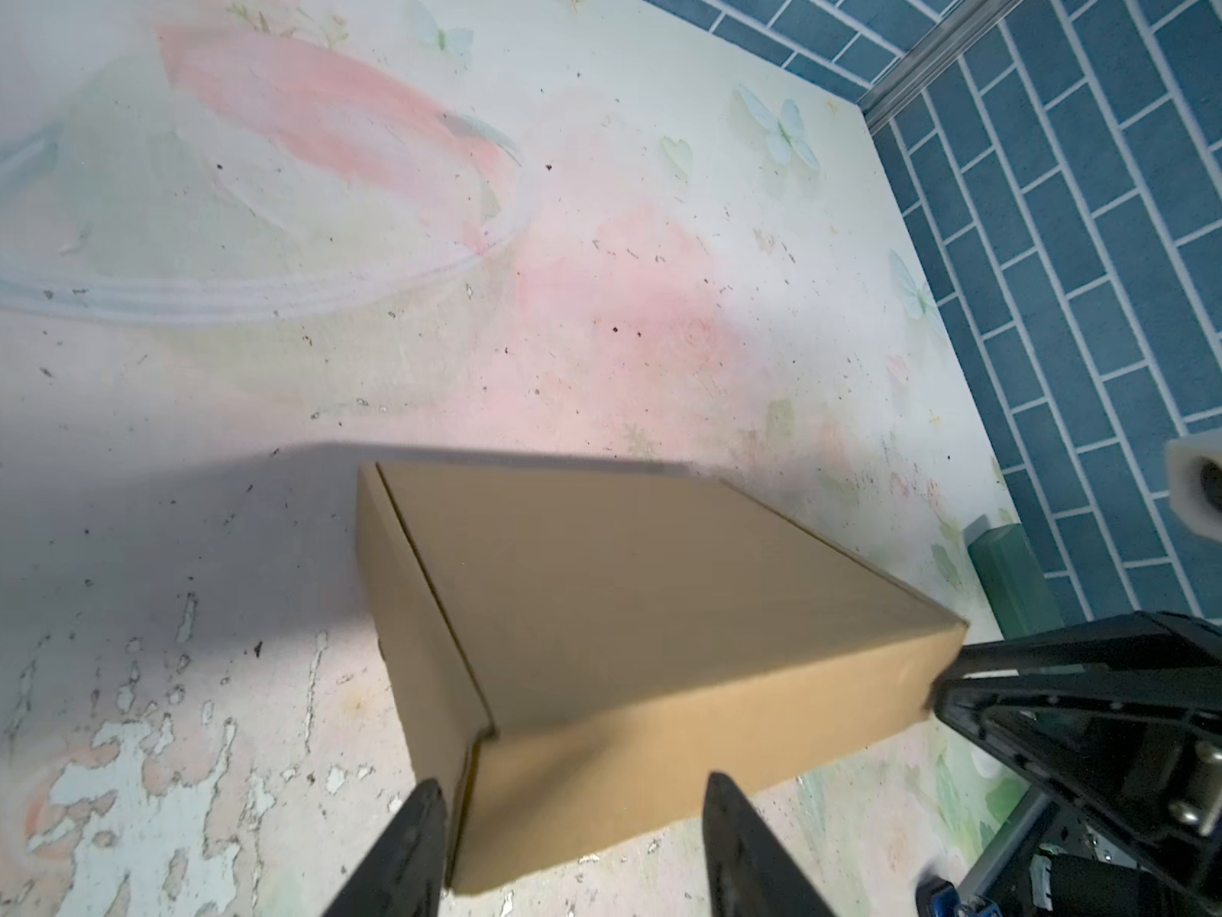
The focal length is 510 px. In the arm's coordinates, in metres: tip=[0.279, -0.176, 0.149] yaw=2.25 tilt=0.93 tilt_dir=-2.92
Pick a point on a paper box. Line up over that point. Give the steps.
Paper box: at (649, 620)
Spot straight below the gripper: (520, 785)
Error right in the picture: about 0.048 m
Error up in the picture: about 0.036 m
Picture right, in the arm's axes = (cos(yaw), sin(yaw)) = (cos(2.25), sin(2.25)) = (-0.628, 0.778)
Picture up, in the arm's axes = (-sin(yaw), cos(yaw)) = (-0.778, -0.628)
Move = error right * picture right + error up * picture up = 0.048 * (-0.628, 0.778) + 0.036 * (-0.778, -0.628) = (-0.058, 0.015) m
New position = tip + move = (0.279, -0.176) + (-0.058, 0.015) = (0.221, -0.161) m
Distance to move = sqrt((-0.058)^2 + 0.015^2) = 0.060 m
Lined up before moving (within 0.02 m)? 0.060 >= 0.02, so no
